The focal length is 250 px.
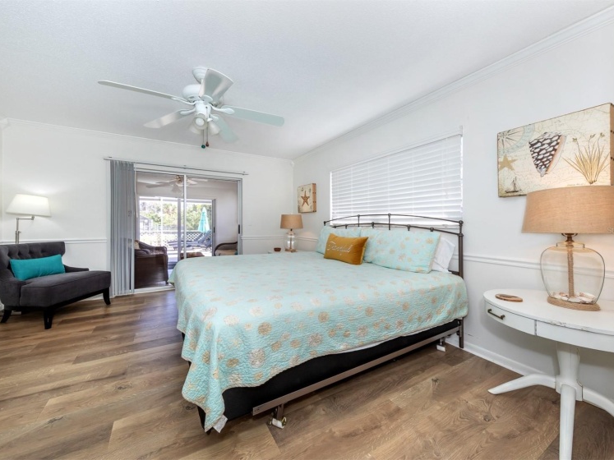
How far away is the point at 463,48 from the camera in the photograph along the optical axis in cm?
198

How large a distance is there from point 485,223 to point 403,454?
193cm

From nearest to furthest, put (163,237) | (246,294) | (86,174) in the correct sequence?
(246,294)
(86,174)
(163,237)

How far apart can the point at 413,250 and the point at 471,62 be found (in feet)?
5.67

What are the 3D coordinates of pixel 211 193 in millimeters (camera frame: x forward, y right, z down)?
(5050, -1916, -736)

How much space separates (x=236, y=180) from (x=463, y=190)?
3998 mm

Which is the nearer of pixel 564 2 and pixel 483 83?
pixel 564 2

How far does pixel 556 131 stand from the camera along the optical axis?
1836 mm

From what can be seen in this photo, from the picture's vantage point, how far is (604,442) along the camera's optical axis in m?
1.36

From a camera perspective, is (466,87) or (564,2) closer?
(564,2)

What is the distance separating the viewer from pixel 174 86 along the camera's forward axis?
2.51 meters

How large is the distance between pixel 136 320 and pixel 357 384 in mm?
2700

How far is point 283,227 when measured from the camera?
4701 mm

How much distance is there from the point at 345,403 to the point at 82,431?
5.07 feet

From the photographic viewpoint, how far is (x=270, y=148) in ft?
15.2

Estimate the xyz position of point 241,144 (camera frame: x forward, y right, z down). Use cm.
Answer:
(440, -115, -151)

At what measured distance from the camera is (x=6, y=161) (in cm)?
339

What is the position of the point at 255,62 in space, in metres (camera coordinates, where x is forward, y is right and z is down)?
(2.14, -0.44, -1.43)

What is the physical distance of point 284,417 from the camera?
1.51 meters

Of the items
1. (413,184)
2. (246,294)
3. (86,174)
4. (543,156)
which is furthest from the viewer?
(86,174)

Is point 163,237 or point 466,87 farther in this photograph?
point 163,237

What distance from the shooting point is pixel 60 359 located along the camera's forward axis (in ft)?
7.12

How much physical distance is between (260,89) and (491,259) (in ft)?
8.96
